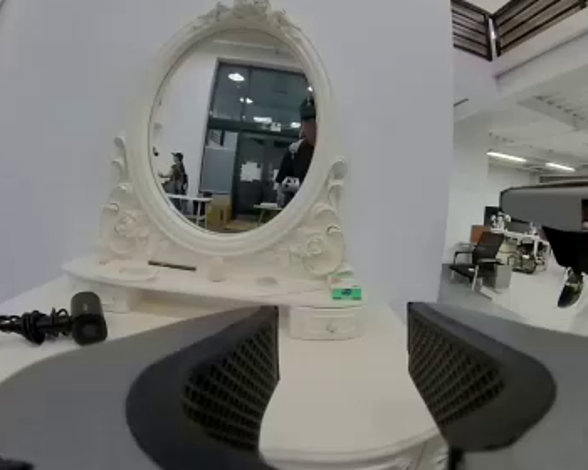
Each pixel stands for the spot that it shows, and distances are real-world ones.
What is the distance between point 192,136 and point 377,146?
526 mm

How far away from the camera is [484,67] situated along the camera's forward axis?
216.1 centimetres

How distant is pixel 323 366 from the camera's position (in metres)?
0.478

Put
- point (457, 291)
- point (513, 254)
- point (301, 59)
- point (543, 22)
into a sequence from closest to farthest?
point (301, 59) < point (543, 22) < point (457, 291) < point (513, 254)

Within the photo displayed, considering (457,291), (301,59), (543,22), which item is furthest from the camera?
(457,291)

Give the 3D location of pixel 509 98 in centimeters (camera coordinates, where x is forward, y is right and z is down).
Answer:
(212.1, 267.2, -161.1)

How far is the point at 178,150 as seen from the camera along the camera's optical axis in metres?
0.658

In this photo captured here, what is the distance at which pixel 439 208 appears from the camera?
714mm

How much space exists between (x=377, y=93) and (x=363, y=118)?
3.72 inches

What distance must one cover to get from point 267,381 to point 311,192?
0.566 m

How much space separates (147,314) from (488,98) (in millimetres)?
3768

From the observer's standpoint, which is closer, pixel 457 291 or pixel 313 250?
pixel 313 250

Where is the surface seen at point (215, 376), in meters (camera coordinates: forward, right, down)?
(0.070, -0.022, 0.040)

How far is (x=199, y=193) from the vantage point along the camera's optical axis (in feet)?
2.242

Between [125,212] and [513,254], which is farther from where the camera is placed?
[513,254]

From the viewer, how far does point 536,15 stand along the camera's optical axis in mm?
1367

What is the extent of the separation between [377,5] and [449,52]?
30.5 centimetres

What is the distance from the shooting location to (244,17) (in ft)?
1.741

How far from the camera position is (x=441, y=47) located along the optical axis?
608 millimetres

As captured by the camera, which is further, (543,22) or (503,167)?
(503,167)

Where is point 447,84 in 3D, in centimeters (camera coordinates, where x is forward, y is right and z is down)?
(63.4, 50.2, -48.5)

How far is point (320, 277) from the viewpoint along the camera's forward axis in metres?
0.677

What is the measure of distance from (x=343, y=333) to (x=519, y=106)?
3860mm
